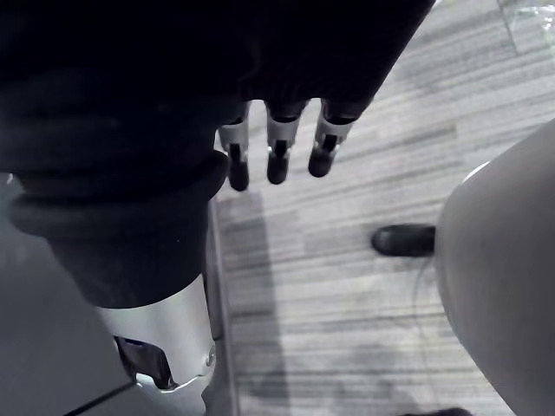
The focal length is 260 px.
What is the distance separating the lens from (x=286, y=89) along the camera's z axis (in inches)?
3.05

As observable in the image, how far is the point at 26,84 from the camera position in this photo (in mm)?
41

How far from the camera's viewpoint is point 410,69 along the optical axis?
552mm

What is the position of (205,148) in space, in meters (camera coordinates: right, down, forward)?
(-0.016, -0.017, 0.065)

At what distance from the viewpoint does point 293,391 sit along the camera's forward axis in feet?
1.848

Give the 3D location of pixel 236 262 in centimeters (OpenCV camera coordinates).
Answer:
(-8.4, 10.9, 64.4)

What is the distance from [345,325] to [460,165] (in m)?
0.391

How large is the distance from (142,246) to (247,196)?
0.592 m

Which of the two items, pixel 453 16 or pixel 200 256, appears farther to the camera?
pixel 453 16

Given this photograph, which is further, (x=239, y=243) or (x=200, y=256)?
(x=239, y=243)

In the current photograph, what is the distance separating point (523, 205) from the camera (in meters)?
0.146

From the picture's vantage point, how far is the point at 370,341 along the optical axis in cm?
52.5

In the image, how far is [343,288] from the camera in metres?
0.552

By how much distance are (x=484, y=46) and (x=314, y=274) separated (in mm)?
574

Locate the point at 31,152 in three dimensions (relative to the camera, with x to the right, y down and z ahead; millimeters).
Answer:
(-44, -12, 49)

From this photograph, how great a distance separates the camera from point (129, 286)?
0.071 metres

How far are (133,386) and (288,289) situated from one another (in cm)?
38.7

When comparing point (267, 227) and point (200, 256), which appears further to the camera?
point (267, 227)

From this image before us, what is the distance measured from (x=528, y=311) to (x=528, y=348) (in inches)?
0.83

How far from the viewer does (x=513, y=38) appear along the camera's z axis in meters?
0.499

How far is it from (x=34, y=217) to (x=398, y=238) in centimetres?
55.9
